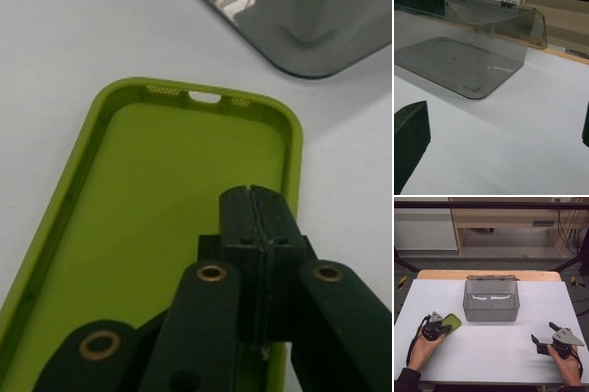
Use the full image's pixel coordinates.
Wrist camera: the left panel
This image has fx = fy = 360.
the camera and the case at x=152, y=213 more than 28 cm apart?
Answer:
no
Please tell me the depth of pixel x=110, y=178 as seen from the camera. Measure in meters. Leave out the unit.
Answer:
0.130
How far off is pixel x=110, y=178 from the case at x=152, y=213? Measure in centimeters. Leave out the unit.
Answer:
2.1
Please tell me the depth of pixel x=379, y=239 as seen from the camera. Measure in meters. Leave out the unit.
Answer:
0.119
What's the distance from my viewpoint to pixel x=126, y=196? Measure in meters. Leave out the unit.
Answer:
0.127
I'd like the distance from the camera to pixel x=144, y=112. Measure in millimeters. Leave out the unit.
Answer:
144
